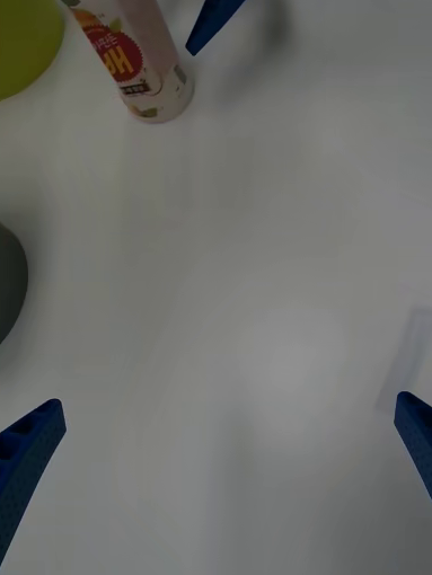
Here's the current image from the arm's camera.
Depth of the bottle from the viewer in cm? About 32.5 centimeters.
